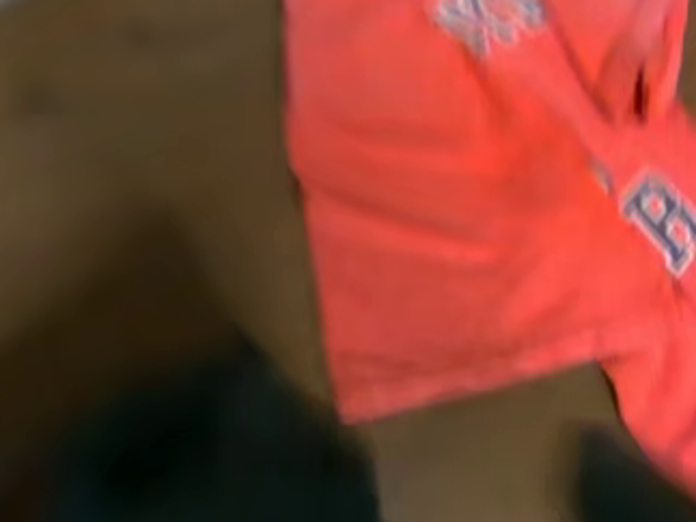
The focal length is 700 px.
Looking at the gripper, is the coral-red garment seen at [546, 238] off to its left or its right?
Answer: Right.
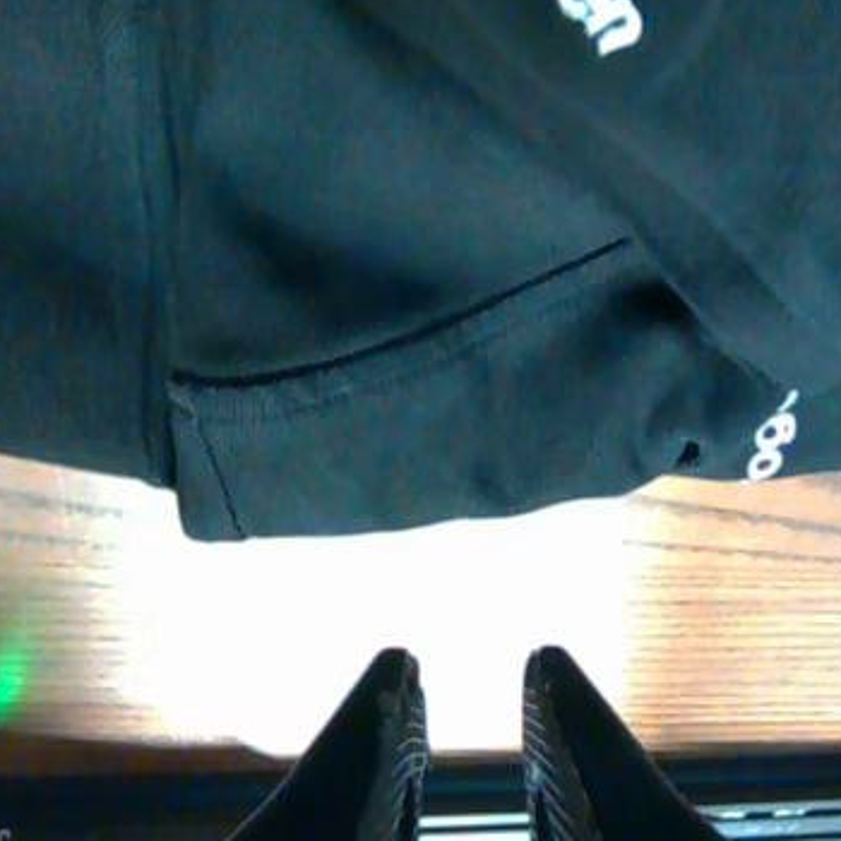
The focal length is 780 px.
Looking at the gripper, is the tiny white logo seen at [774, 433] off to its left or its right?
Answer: Right.
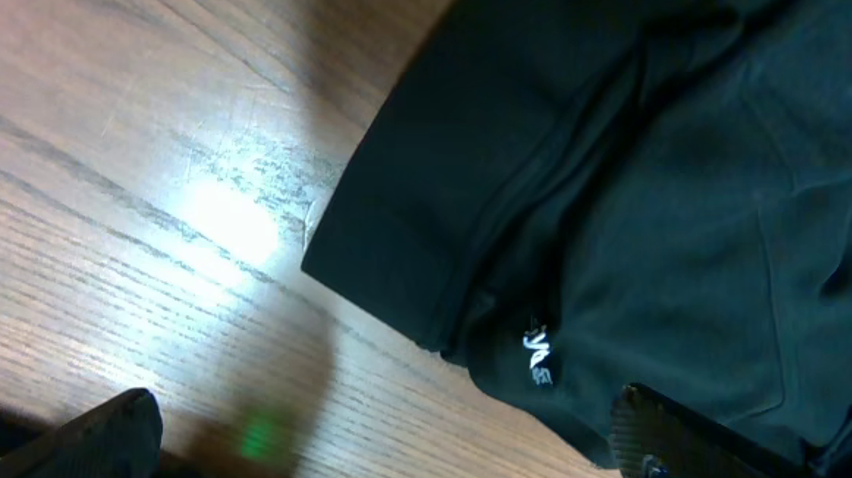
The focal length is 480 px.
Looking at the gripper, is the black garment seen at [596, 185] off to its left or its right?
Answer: Right.
